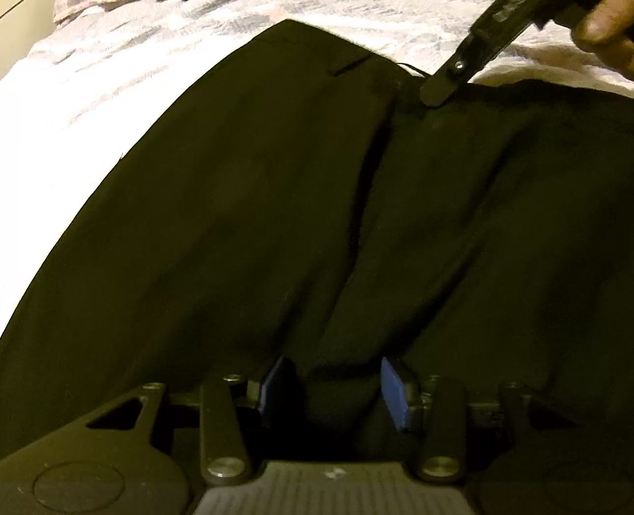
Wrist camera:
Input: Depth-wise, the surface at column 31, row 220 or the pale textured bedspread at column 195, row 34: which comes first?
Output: It looks like the surface at column 31, row 220 is nearer.
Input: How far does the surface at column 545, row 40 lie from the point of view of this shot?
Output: The surface at column 545, row 40 sits about 27.2 centimeters away.
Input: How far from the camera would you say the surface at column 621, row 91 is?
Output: That's 22.8 centimeters.
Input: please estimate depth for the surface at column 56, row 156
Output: Maybe 31.3 centimeters.
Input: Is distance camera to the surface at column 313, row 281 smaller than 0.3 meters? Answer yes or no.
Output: yes
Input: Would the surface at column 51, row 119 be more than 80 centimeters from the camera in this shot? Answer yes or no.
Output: no
